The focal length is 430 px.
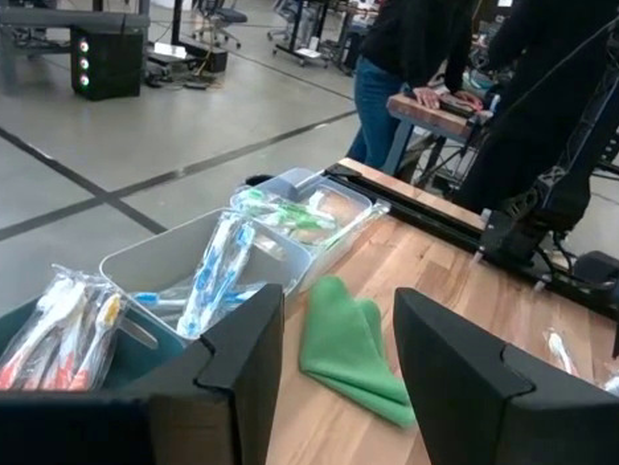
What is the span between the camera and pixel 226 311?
1.476ft

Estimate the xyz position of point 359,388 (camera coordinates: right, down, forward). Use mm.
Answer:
(51, 161, 439)

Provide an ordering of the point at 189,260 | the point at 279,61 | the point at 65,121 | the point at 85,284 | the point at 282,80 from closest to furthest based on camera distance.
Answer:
the point at 85,284, the point at 189,260, the point at 65,121, the point at 282,80, the point at 279,61

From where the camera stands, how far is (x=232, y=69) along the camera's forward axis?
5059 mm

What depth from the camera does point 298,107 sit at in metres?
4.424

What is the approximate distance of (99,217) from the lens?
2052 millimetres

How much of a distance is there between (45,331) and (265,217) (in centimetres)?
27.8

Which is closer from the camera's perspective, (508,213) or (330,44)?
(508,213)

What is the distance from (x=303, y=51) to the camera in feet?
18.978

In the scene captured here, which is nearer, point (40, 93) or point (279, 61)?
point (40, 93)

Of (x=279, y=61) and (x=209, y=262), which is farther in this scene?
(x=279, y=61)

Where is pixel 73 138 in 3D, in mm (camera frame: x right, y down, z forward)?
(-1508, -599, 2697)

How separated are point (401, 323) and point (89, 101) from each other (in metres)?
3.739

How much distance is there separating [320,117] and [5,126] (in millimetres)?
2691

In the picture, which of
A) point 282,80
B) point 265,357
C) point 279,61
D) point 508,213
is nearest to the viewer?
point 265,357

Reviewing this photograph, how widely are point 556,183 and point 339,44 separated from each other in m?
5.694

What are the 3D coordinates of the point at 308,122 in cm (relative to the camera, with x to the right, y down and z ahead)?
(-0.9, -104.7, 410.9)

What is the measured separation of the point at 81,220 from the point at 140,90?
2048 millimetres

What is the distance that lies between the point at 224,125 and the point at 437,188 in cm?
176.0

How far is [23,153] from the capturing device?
7.823 ft

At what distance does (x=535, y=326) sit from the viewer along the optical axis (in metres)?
0.622

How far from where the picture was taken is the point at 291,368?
0.449 m

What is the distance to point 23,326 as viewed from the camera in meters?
0.320
